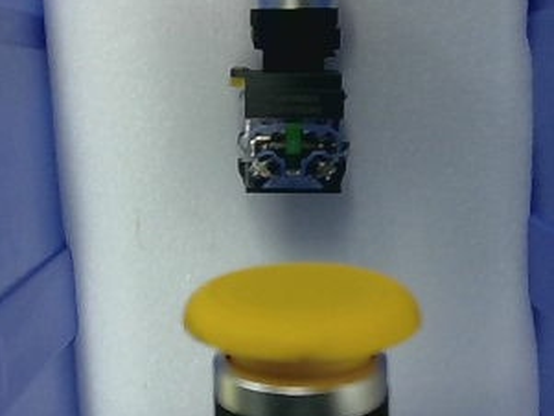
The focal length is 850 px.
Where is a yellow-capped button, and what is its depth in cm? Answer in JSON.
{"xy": [313, 319], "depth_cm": 14.6}
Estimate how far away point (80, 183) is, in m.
0.291
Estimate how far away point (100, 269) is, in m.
0.295
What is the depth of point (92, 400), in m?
0.302
